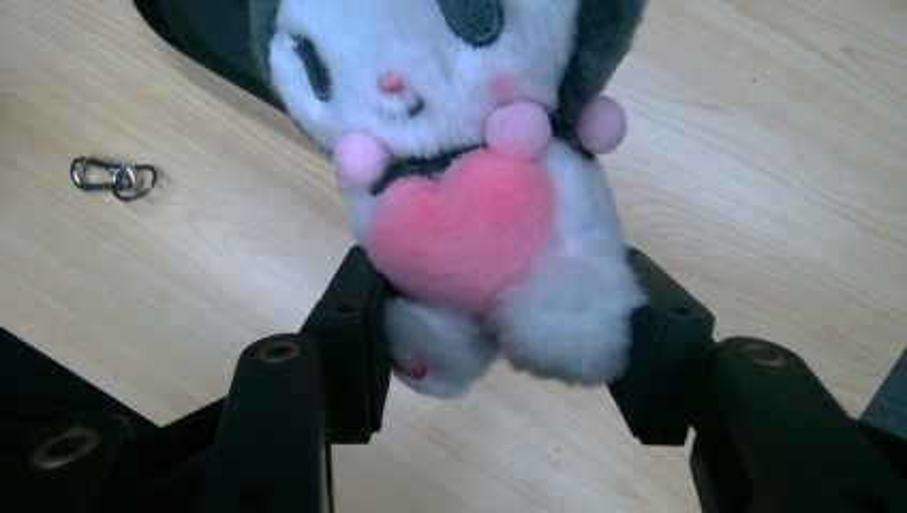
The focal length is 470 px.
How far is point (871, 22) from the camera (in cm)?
27.1
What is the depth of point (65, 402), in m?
0.326
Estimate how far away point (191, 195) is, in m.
0.311
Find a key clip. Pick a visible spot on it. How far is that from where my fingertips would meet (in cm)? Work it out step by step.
Where the fingertips would meet: pixel (489, 283), depth ≈ 11.2 cm
Key clip: pixel (99, 176), depth ≈ 31.7 cm
Forward = object depth - fingertip depth = 31.7 - 11.2 = 20.5 cm
Right of the fingertips ≈ -25.1 cm
Down from the fingertips ≈ -6.1 cm
Distance = sqrt(forward^2 + right^2 + down^2) = sqrt(20.5^2 + (-25.1)^2 + (-6.1)^2) = 33.0 cm
